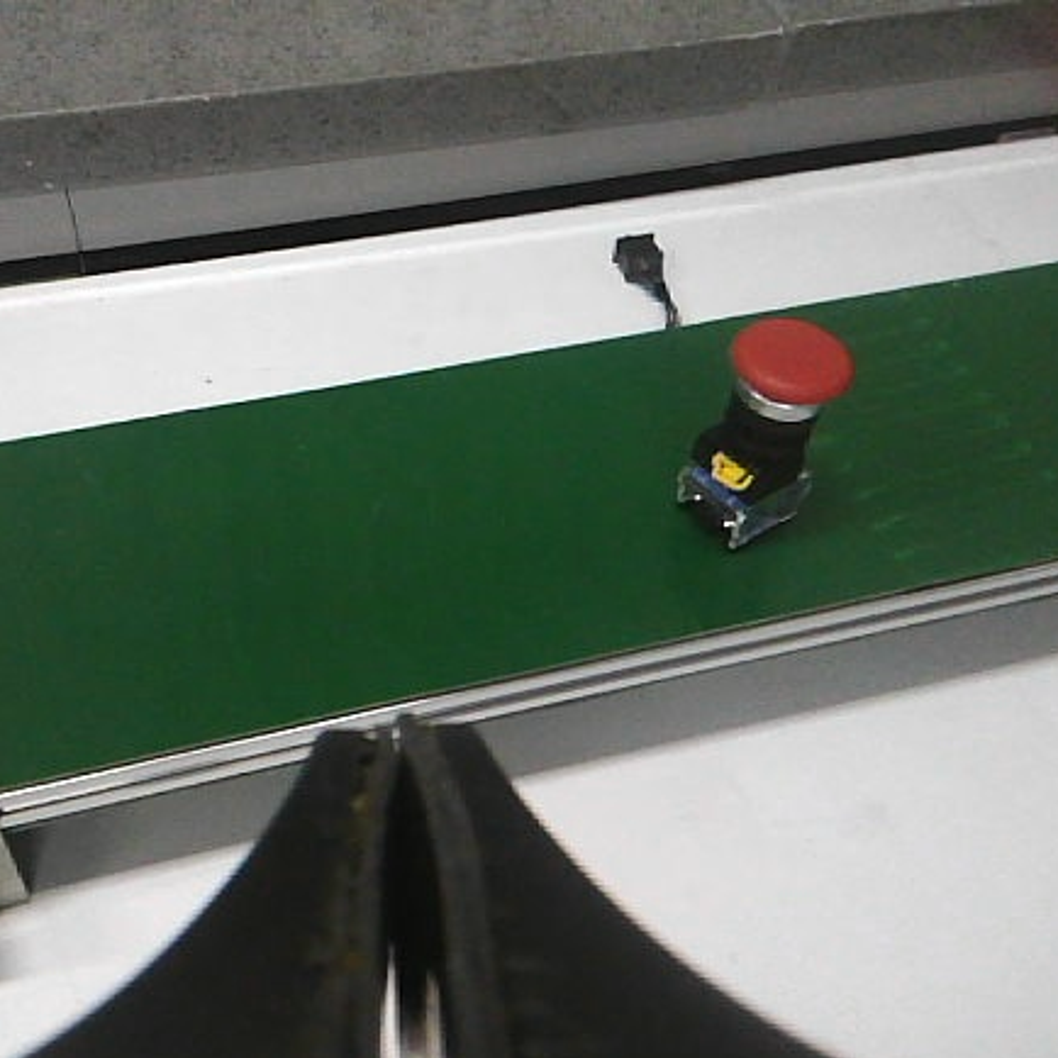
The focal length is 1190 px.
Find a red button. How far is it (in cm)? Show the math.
Pixel: (795, 364)
Edges: (734, 360), (852, 360)
Apparent size = 852 - 734 = 118 px
Actual size ≈ 3.6 cm
Distance = focal length · actual size / apparent size = 1190 · 3.6 / 118 = 36.3 cm
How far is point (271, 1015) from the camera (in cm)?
6.6
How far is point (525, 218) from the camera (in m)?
0.66
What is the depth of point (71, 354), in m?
0.59
